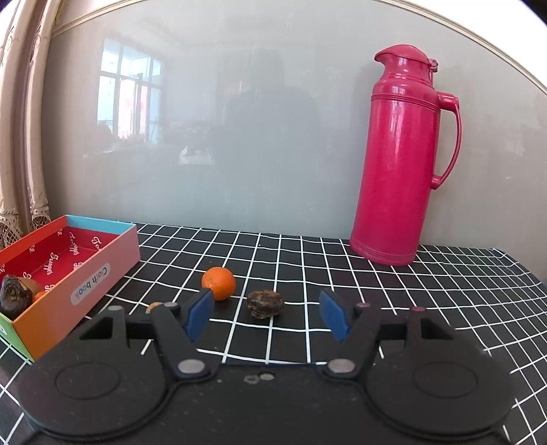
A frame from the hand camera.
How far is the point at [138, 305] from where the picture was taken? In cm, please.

26.3 centimeters

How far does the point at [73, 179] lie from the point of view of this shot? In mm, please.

516 millimeters

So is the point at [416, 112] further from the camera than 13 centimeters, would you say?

Yes

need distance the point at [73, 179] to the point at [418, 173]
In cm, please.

77.4 centimeters

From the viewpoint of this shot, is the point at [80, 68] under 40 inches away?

Yes

